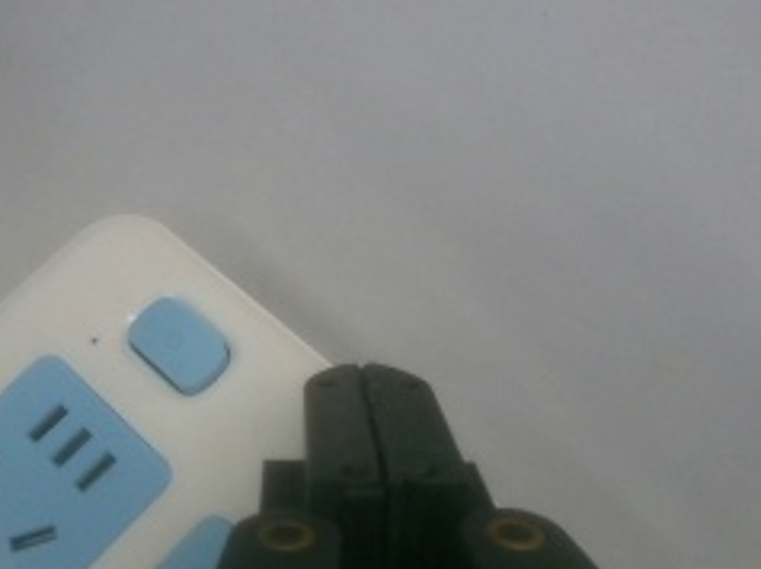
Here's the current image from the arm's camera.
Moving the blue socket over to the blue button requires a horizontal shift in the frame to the right.
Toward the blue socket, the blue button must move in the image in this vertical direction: down.
